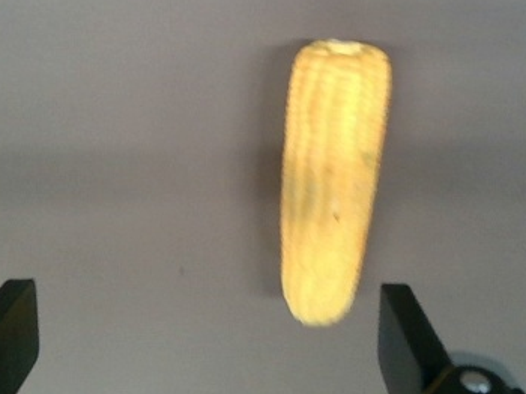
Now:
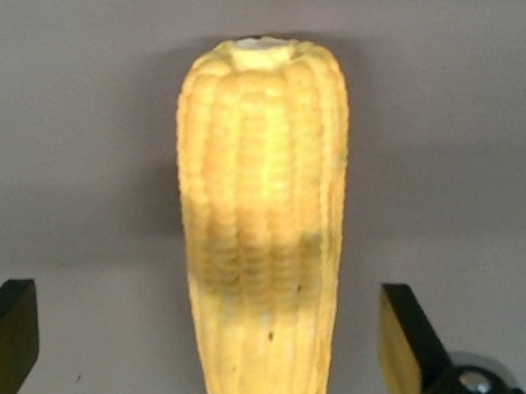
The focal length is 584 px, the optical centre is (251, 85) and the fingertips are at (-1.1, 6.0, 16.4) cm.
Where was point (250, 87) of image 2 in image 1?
[342, 62]
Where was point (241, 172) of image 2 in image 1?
[333, 110]
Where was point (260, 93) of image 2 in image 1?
[348, 66]
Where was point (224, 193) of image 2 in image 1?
[322, 122]
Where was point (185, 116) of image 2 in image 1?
[301, 78]
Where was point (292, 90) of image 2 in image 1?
[365, 66]
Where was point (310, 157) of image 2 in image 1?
[371, 105]
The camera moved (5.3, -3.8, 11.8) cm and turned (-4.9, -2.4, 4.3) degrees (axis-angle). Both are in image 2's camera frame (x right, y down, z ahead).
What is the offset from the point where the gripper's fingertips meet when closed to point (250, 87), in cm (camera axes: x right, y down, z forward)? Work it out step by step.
In image 1: (342, 62)
Lens distortion: small
With the camera's turn undone = (342, 62) rotated by (4.9, 2.4, -4.3) degrees = (364, 4)
Disparity in x = 364 - 250 = 114 px
Pixels from centre = 364 - 251 = 113 px
Depth = (focal length * move right - pixels from centre * move ahead) / disparity = (584 * 5.3 - 113 * 11.8) / 114 = (3095.2 - 1333.4) / 114 = 1761.8 / 114 = 15.5 cm
Right of the camera = (x - centre x) * depth / focal length = (250 - 251) * 15.5 / 584 = 0.0 cm
Down from the camera = (y - centre y) * depth / focal length = (87 - 85) * 15.5 / 584 = 0.1 cm
Offset = (right, down, depth) - fingertips = (0.0, 0.1, 15.5) - (-1.1, 6.0, 16.4) = (1.1, -5.9, -0.9) cm
Is that point where the fingertips would close? no
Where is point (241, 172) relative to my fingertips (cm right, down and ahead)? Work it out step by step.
In image 1: (333, 110)
Lens distortion: small
With the camera's turn undone = (333, 110) rotated by (4.9, 2.4, -4.3) degrees = (358, 53)
Disparity in y = 53 - 172 = -119 px
Pixels from centre = 53 - 85 = -32 px
Depth = (focal length * move down - pixels from centre * move ahead) / disparity = (584 * (-3.8) - (-32) * 11.8) / (-119) = (-2219.2 - (-377.6)) / (-119) = -1841.6 / (-119) = 15.5 cm
Right of the camera = (x - centre x) * depth / focal length = (241 - 251) * 15.5 / 584 = -0.3 cm
Down from the camera = (y - centre y) * depth / focal length = (172 - 85) * 15.5 / 584 = 2.3 cm
Offset = (right, down, depth) - fingertips = (-0.3, 2.3, 15.5) - (-1.1, 6.0, 16.4) = (0.8, -3.7, -0.9) cm
Is that point where the fingertips would close? no
